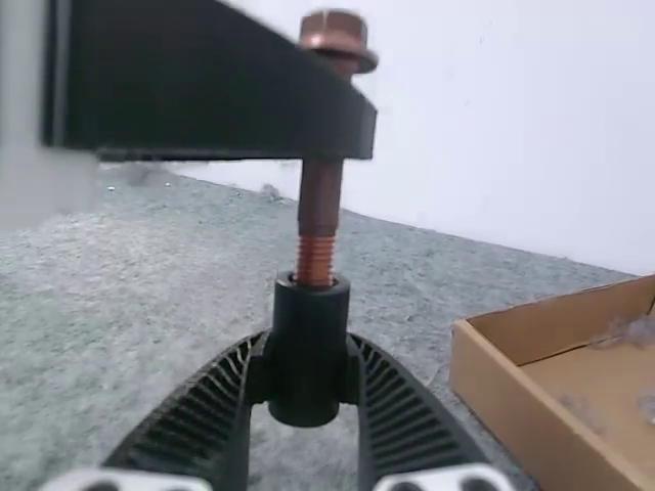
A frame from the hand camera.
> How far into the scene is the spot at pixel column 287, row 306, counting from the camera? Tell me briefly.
Roughly 11.3 cm from the viewpoint.
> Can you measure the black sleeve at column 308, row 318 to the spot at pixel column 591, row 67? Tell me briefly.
Roughly 34.4 cm.
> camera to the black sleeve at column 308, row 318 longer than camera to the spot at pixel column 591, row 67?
No.
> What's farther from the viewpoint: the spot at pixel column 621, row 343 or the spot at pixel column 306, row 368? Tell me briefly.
That's the spot at pixel column 621, row 343.
